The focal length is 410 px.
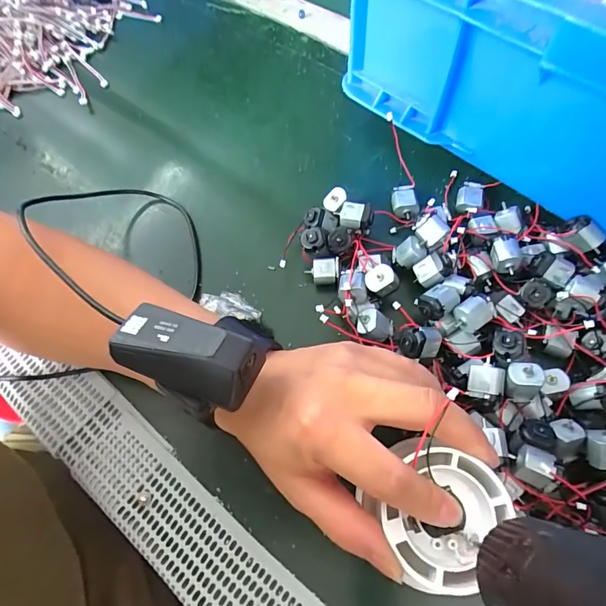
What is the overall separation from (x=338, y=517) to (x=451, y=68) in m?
0.275

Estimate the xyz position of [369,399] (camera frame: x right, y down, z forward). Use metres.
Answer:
(0.029, 0.041, 0.176)

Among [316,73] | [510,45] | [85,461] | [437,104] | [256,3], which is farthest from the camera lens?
[256,3]

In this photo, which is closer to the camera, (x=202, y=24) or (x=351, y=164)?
(x=351, y=164)

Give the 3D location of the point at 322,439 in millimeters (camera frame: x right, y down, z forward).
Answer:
(8, 55, 163)

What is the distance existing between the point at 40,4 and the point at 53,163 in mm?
208

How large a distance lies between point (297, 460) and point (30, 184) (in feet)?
1.250

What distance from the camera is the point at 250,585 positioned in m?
0.235

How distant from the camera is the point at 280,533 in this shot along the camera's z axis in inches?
9.62

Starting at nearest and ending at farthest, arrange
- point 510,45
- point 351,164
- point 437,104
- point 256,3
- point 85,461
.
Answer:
point 510,45 < point 85,461 < point 437,104 < point 351,164 < point 256,3

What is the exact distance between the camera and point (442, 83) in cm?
28.3

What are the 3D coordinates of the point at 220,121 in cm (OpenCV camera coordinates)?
(-7.4, -16.5, 36.9)

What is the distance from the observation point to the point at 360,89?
1.104 feet

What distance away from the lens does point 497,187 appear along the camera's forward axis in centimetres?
31.1

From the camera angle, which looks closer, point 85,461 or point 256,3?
point 85,461

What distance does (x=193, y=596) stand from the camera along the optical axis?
232mm

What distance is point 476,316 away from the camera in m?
0.257

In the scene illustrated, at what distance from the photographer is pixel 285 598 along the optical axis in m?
0.232

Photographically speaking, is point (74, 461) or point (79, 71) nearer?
point (74, 461)

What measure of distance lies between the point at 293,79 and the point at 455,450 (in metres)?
0.360

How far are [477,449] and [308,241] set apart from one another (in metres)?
0.175

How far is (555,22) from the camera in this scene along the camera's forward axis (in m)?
0.194

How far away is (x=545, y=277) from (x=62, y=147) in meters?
0.437
